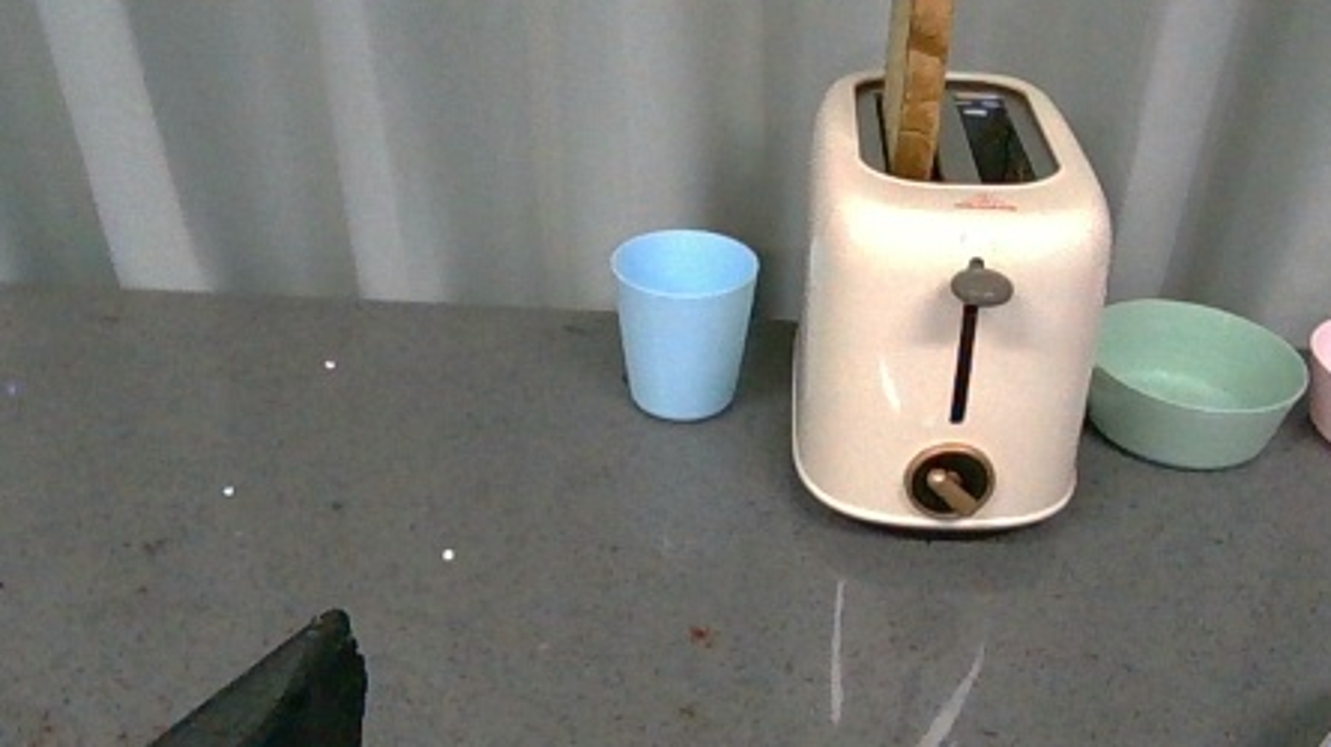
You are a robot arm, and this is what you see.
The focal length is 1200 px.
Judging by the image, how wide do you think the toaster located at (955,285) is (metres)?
I'd estimate 0.126 metres.
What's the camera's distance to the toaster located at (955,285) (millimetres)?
Its depth is about 475 millimetres.
